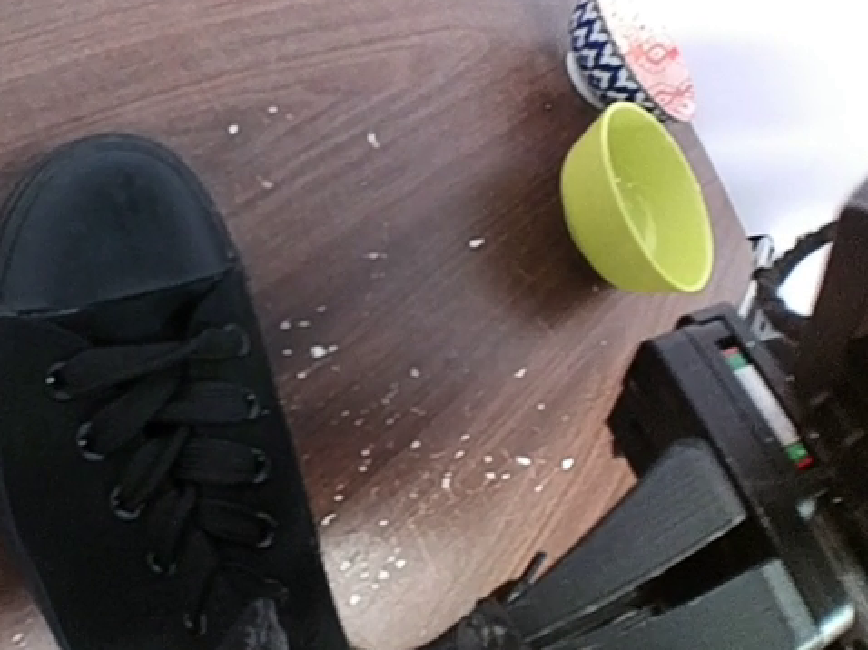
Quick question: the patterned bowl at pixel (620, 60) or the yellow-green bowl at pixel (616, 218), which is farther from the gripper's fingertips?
The patterned bowl

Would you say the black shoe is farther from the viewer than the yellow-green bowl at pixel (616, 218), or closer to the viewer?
Closer

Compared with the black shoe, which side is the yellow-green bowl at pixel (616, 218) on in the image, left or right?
Right

